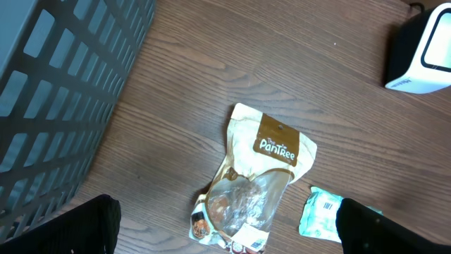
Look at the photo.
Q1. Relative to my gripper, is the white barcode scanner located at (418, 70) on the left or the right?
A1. Right

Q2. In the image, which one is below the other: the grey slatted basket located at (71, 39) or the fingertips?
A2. The fingertips

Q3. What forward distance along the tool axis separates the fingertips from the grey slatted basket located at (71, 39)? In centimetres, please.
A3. 10.1 centimetres

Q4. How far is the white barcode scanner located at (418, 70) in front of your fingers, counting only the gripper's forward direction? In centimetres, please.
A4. 28.8 centimetres

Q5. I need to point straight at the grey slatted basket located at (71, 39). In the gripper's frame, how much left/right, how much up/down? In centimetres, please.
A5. 11.0 centimetres to the left, 5.8 centimetres up

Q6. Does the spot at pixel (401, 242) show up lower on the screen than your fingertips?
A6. Yes

